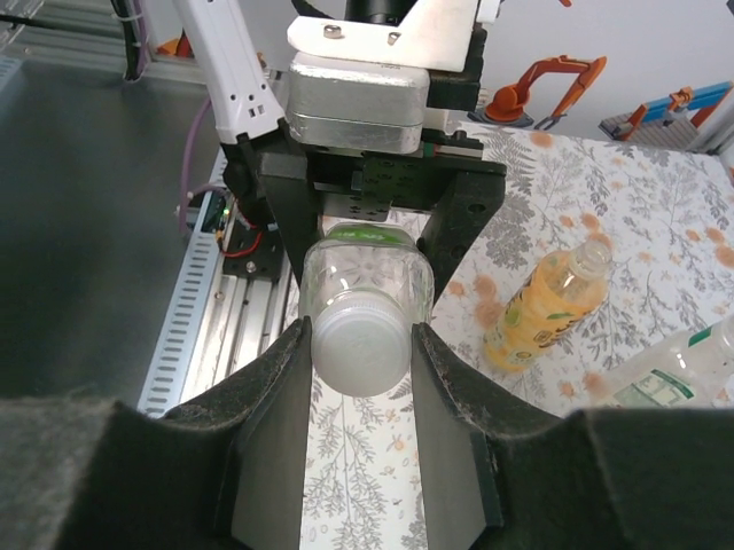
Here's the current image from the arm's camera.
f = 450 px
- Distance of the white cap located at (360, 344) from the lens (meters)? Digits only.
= 0.146
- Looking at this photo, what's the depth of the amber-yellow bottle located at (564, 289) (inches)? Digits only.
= 15.1
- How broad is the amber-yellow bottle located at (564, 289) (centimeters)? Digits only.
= 5.6
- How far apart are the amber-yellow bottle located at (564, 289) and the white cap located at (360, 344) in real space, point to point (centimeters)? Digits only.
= 29.2
